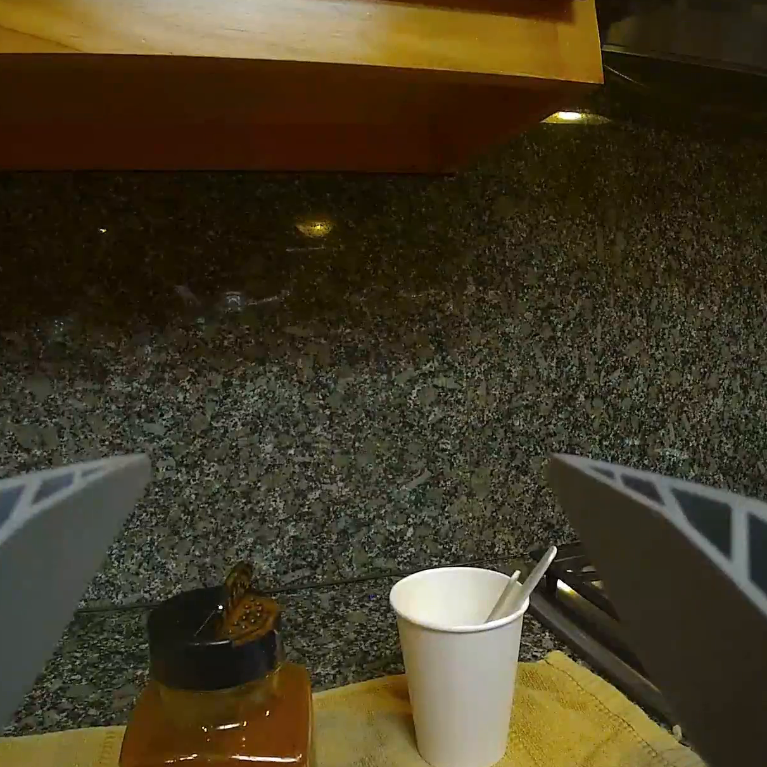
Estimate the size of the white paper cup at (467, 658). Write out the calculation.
Actual span ≈ 12.6 cm
Edges: (451, 567), (487, 766)
Span in the image = √((487 − 451)² + (766 − 567)²) = 202 px
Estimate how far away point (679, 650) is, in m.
0.075
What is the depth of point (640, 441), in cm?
76.3
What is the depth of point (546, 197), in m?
0.747
